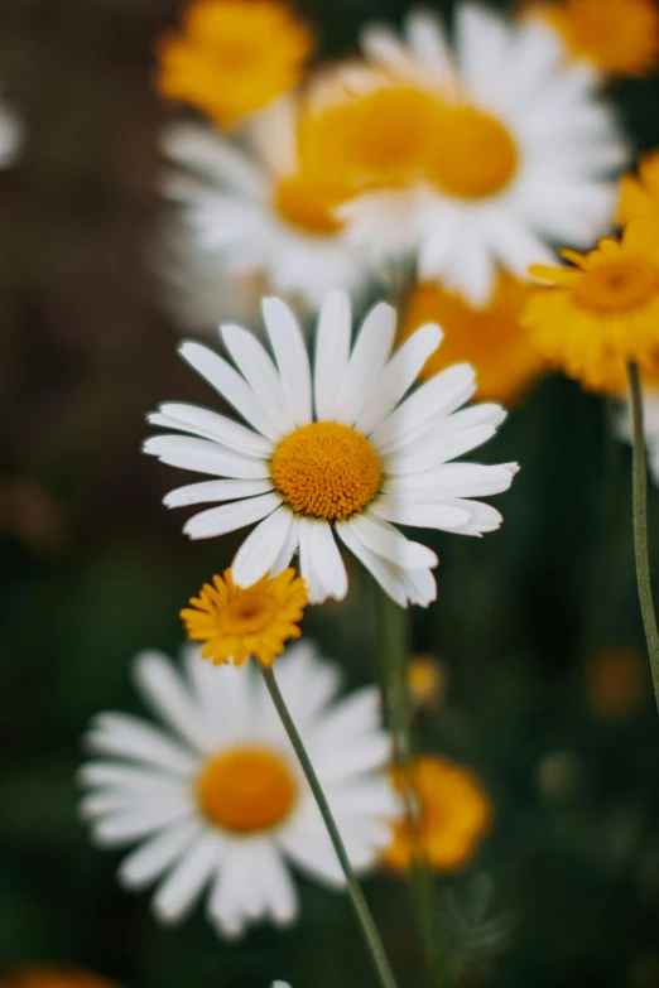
- the white petal at [331, 355] size along longest axis: 0.019 meters
- the white petal at [331, 355] depth (from camera): 0.252 meters
